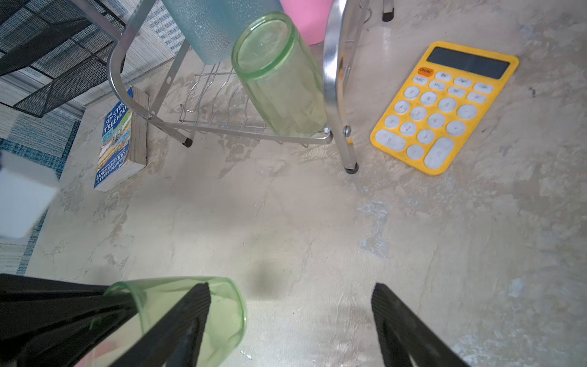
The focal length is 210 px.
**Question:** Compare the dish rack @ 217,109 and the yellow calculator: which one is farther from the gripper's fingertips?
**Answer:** the dish rack

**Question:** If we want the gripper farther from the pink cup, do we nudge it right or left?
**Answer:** left

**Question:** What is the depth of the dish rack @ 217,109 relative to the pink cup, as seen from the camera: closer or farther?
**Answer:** farther

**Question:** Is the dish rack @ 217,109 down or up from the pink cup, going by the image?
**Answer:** down

